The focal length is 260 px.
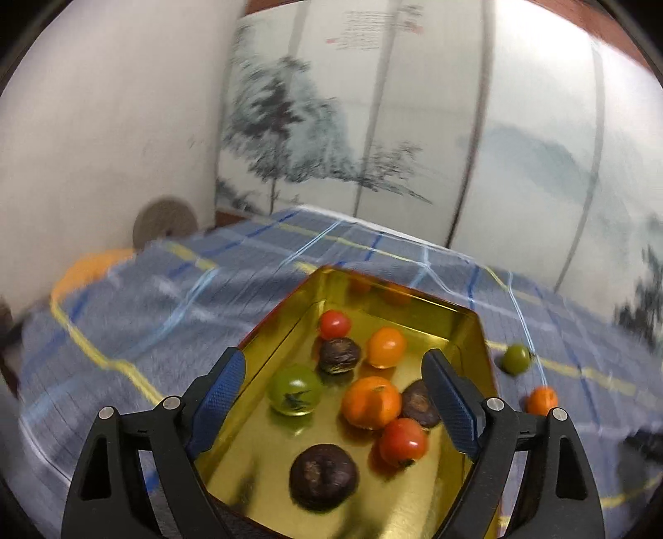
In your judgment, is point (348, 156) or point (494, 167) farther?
point (348, 156)

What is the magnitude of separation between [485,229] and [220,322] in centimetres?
87.9

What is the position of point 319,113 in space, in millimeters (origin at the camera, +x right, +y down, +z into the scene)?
(-60, -815, 1050)

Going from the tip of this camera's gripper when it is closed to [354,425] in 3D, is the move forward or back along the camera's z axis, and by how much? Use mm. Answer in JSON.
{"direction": "forward", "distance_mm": 23}

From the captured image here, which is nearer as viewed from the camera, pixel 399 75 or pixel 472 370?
pixel 472 370

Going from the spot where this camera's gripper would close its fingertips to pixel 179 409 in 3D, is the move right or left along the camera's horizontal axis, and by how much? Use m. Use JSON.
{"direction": "left", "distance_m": 0.050}

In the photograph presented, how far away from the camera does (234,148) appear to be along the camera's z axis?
133.1cm

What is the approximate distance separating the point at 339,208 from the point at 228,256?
94.2 cm

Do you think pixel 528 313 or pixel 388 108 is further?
pixel 388 108

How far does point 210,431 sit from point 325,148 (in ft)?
4.139

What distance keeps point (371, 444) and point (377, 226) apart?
521mm

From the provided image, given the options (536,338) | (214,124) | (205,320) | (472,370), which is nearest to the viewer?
(472,370)

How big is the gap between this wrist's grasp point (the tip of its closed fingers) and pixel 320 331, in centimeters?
9.5

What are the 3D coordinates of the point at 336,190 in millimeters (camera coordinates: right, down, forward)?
(21, -440, 1189)

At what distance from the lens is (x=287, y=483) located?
0.389 feet

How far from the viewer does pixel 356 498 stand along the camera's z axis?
0.114 m

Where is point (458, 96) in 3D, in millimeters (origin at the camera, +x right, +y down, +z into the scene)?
(455, -664, 656)

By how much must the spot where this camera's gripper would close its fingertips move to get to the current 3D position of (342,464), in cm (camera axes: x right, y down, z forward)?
(0.6, 6.3, -2.0)

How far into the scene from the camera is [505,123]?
586mm

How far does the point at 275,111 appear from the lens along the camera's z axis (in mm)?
1129

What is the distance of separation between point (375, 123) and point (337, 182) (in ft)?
1.129

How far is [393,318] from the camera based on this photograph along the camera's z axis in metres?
0.271

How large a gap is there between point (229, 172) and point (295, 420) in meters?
1.619

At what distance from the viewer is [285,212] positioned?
0.584m

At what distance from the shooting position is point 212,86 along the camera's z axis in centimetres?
113.9

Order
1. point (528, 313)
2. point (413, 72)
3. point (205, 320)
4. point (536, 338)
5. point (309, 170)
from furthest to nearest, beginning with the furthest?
point (309, 170), point (413, 72), point (528, 313), point (536, 338), point (205, 320)

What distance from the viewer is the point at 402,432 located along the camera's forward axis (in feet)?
0.438
